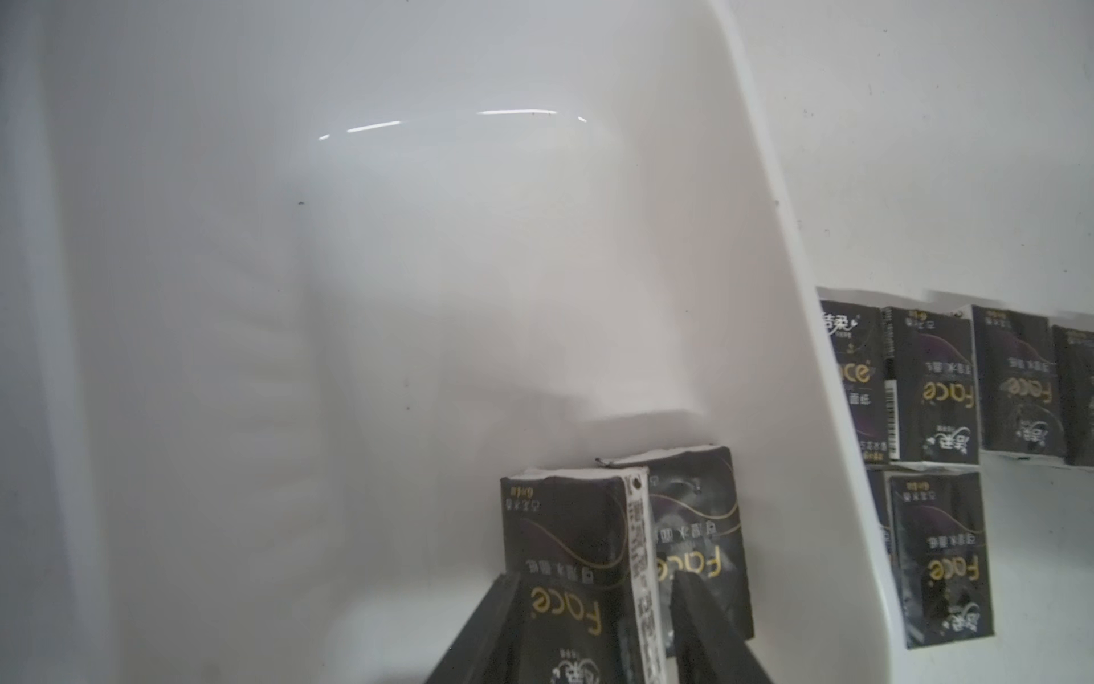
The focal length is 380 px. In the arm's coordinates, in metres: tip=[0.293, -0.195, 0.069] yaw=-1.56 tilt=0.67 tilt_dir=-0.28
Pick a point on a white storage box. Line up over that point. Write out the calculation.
White storage box: pixel (351, 314)
Going straight down, the gripper lands at: (552, 547)
Offset right in the image ≈ -0.068 m
Offset up in the image ≈ 0.070 m
Image right, in the arm's axes = (cos(yaw), sin(yaw)) = (cos(-1.56), sin(-1.56)) = (0.011, -1.000)
Image up, in the arm's axes = (-sin(yaw), cos(yaw)) = (1.000, 0.011)
Move = offset right × image right + offset up × image up = -0.068 × (0.011, -1.000) + 0.070 × (1.000, 0.011) = (0.069, 0.069) m
Goal = tip + move = (0.293, -0.195) + (0.069, 0.069) = (0.362, -0.126) m
Distance to move = √(0.069² + 0.069²) = 0.098 m
Lined up before moving (within 0.02 m)? 0.098 ≥ 0.02, so no
